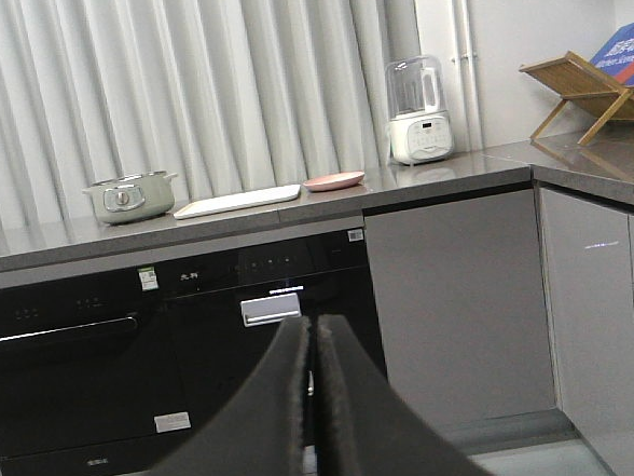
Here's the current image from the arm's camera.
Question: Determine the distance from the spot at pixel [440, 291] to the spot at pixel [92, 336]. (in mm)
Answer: 980 mm.

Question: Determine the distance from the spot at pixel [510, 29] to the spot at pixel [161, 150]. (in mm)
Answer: 1368 mm.

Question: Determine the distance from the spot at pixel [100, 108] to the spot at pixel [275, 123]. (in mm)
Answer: 665 mm.

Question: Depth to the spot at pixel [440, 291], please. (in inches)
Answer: 59.5 in.

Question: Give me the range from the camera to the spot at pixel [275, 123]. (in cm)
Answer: 204.2 cm.

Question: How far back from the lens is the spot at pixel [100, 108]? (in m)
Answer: 2.027 m.

